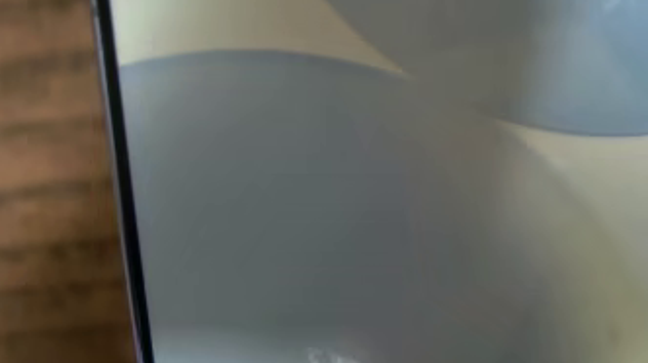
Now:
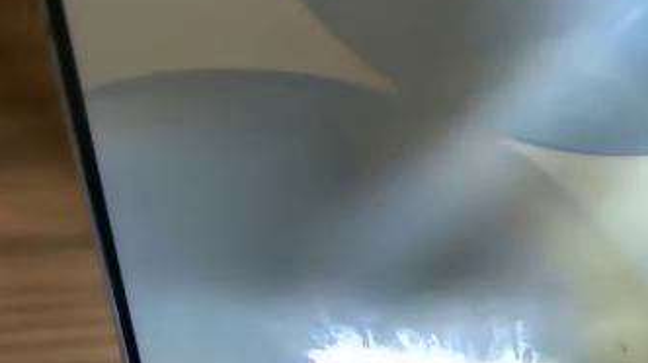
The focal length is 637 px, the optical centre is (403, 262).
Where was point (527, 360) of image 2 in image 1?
moved
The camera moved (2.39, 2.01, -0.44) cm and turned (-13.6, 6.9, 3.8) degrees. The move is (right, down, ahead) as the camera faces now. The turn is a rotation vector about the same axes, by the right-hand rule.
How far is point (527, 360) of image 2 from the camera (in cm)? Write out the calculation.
Match in image 1: it moved, so can't triangulate
Depth by eye ≈ 7.6 cm
